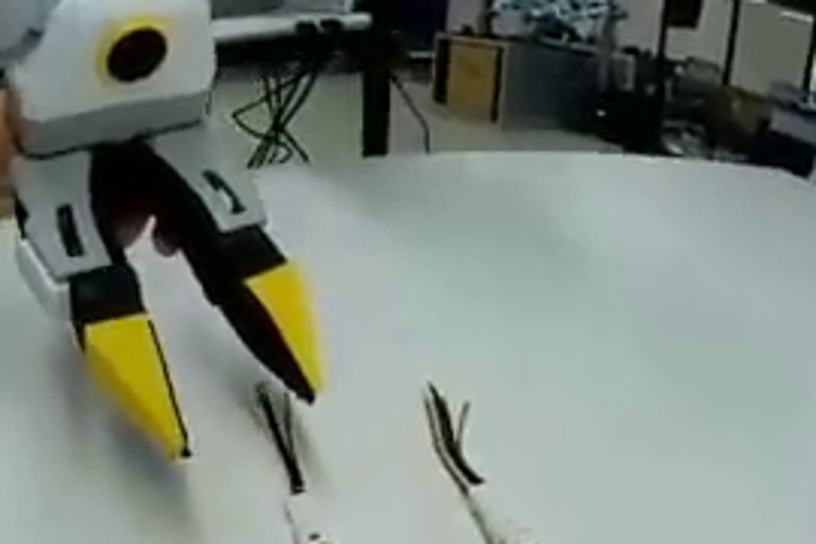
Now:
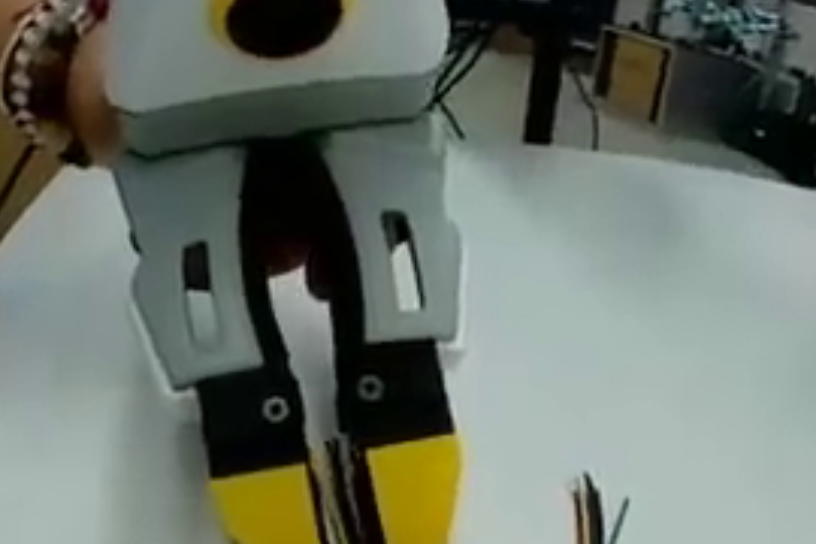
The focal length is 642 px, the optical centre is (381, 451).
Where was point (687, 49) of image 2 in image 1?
[520, 44]
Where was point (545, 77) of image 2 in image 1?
[375, 97]
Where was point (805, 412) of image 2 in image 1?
[620, 325]
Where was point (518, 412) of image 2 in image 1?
[373, 357]
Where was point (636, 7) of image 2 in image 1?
[467, 11]
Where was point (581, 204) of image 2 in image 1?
[415, 198]
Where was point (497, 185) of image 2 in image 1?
[337, 196]
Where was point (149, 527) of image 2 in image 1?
[102, 477]
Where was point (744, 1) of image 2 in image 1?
out of view
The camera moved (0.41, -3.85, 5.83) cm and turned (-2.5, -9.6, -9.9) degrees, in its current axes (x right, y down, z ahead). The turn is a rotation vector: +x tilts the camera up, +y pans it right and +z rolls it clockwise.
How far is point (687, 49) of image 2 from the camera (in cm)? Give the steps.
Match in image 1: (520, 44)
Lens distortion: too large to triangulate
Estimated depth ≈ 364.8 cm
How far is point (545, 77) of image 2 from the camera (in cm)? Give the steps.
Match in image 1: (375, 97)
Lens distortion: too large to triangulate
Estimated depth ≈ 63.1 cm
